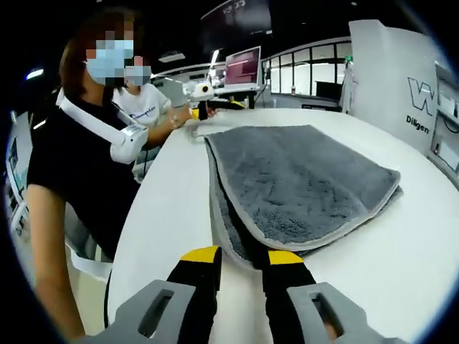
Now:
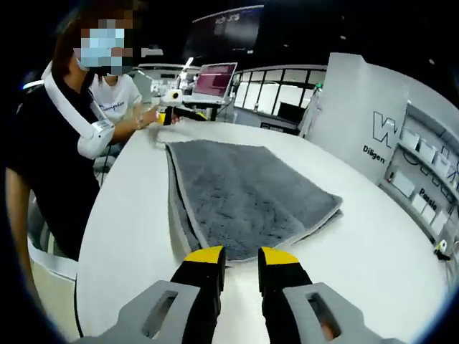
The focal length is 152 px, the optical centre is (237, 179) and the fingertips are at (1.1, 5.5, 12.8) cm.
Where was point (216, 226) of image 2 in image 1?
[264, 213]
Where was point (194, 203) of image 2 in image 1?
[238, 189]
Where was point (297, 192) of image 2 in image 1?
[351, 170]
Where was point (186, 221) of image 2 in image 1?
[227, 213]
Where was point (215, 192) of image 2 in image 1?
[261, 177]
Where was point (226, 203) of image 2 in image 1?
[275, 188]
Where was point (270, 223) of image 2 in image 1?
[329, 204]
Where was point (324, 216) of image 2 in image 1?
[384, 195]
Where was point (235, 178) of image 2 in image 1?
[282, 159]
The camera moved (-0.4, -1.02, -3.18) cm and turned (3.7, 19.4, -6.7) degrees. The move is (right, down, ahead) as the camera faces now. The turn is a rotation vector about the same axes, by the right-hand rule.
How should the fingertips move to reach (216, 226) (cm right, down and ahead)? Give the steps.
Same point in image 1: (264, 213)
Lens distortion: too large to triangulate
Depth ≈ 18.4 cm
Right of the camera ≈ -2.6 cm
Down from the camera ≈ 5.9 cm
Offset = (right, down, depth) − fingertips = (-2.6, 5.9, 18.4) − (1.1, 5.5, 12.8) = (-3.7, 0.4, 5.6) cm
Would closing now pinch that exact spot? no
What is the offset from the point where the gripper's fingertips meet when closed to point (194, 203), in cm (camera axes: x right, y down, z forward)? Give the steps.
Same point in image 1: (238, 189)
Lens distortion: too large to triangulate
Depth ≈ 21.3 cm
Right of the camera ≈ -6.1 cm
Down from the camera ≈ 3.5 cm
Offset = (right, down, depth) − fingertips = (-6.1, 3.5, 21.3) − (1.1, 5.5, 12.8) = (-7.2, -2.0, 8.5) cm
Would closing now pinch that exact spot? no
